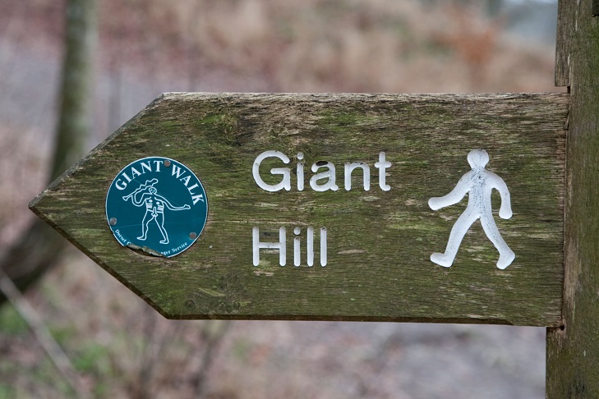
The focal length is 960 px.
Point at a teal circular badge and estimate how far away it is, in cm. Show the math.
Pixel: (157, 206)
Edge pixels: (108, 192), (205, 221)
Span in the image = √((205 - 108)² + (221 - 192)²) = 101 px
Actual span ≈ 7.5 cm
Distance = focal length · actual span / span in the image = 960 · 7.5 / 101 = 71.3 cm
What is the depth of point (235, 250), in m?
0.709
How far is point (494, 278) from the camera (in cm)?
69.5
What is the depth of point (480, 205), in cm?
69.2
